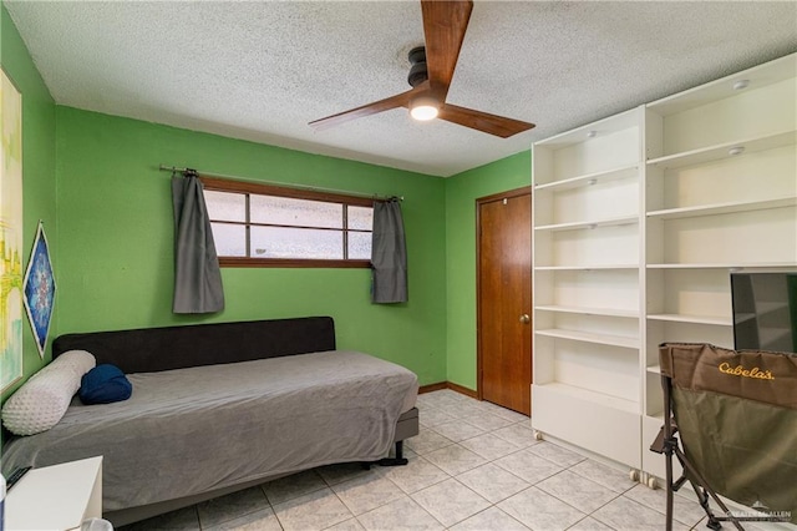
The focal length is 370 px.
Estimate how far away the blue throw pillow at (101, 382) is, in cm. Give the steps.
Opposite edges: (77, 391), (132, 391)
True span ≈ 30.3 cm
Apparent span = 132 − 77 = 55 px
Distance from the camera = focal length × true span / apparent span = 370 × 30.3 / 55 = 203.8 cm
